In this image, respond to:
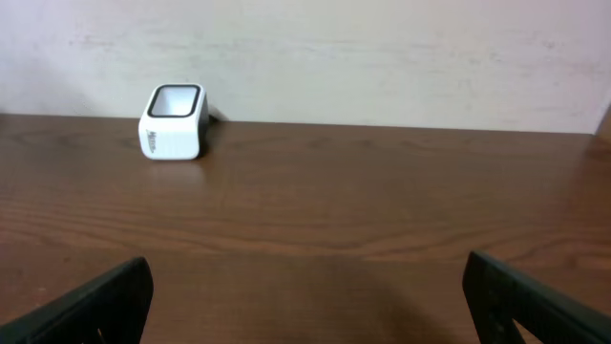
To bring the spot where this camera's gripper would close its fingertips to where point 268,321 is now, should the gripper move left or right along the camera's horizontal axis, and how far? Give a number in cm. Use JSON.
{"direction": "left", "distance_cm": 2.8}

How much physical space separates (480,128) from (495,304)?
618 millimetres

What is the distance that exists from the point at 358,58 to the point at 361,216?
310 millimetres

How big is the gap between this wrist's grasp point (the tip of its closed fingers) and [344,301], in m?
0.199

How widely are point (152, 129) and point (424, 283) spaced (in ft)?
1.346

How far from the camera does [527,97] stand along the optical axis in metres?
0.574

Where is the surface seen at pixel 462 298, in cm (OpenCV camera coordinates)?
(14.4, 11.5, 27.8)

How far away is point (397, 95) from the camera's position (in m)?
0.581

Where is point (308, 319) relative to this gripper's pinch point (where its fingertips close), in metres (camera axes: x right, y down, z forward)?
(0.005, 0.090, 0.163)

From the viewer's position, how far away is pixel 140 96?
601 millimetres

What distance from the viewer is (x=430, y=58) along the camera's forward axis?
21.49 inches

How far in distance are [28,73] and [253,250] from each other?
1.988 feet

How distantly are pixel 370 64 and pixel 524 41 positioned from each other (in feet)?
0.858

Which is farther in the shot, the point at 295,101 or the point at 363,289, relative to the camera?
the point at 295,101

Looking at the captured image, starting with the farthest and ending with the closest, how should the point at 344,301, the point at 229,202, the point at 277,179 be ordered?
the point at 277,179 → the point at 229,202 → the point at 344,301

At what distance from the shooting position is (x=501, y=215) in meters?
0.382

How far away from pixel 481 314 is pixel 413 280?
0.732ft

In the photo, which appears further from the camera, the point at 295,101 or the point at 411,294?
the point at 295,101

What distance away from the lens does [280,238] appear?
1.117 feet

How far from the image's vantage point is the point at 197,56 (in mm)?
559

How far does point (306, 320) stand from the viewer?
0.844 feet

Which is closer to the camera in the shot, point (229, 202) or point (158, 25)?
point (229, 202)

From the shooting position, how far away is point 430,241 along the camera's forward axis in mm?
341

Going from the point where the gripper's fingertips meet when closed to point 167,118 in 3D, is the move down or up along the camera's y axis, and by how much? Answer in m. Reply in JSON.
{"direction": "up", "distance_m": 0.113}

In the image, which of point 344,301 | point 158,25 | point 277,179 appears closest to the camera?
point 344,301

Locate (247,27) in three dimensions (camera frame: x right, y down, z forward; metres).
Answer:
(-0.095, -0.247, 0.531)

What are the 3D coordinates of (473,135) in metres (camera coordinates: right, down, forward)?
(0.325, -0.068, 0.588)
